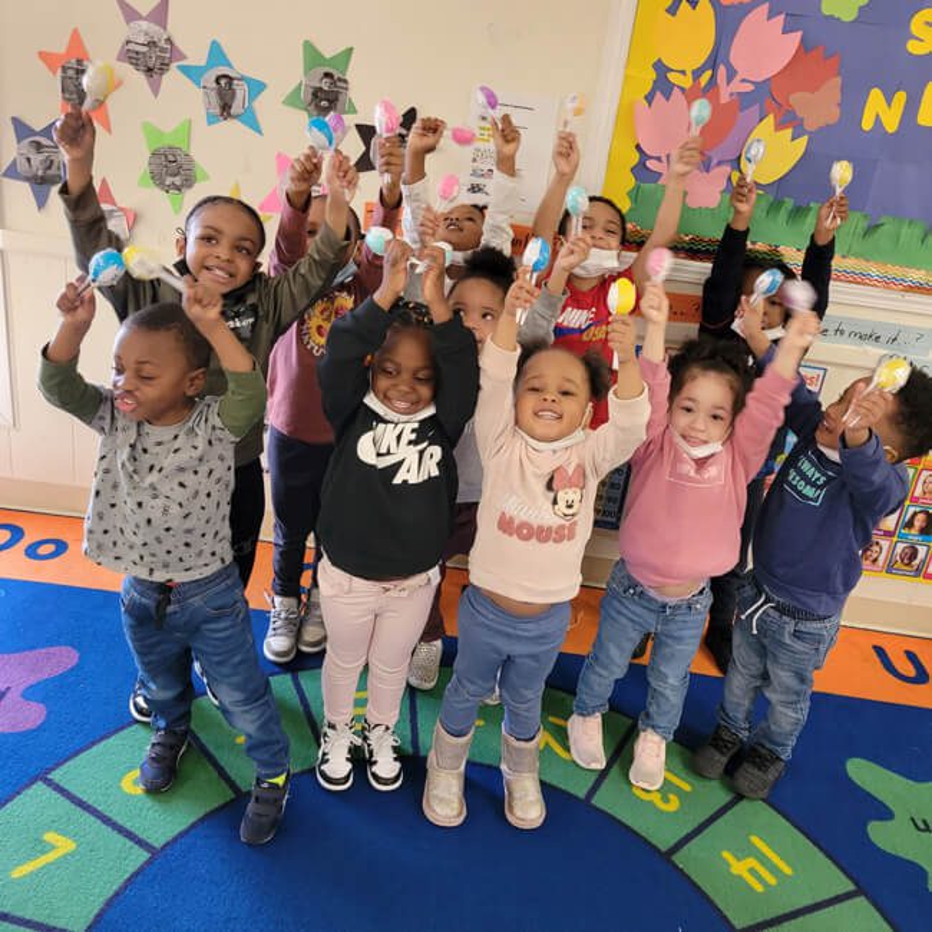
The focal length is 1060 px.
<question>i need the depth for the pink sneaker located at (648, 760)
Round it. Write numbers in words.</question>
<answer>six feet</answer>
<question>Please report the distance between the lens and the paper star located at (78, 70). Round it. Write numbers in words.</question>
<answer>seven feet</answer>
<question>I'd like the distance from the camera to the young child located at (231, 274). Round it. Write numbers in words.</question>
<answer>five feet</answer>
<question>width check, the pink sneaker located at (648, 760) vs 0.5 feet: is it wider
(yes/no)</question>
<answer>no</answer>
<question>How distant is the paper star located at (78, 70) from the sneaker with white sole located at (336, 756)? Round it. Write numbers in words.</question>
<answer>five feet</answer>
